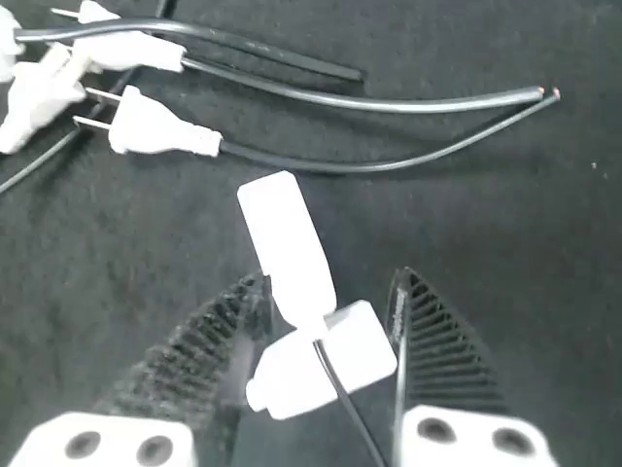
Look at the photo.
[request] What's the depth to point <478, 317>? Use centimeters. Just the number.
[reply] 17.9
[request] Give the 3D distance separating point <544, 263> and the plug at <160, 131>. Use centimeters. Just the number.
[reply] 15.8
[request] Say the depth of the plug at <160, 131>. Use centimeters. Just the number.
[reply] 16.4
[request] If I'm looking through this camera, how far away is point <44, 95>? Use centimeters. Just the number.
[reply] 16.0
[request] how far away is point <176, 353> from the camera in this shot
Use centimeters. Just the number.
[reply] 9.6
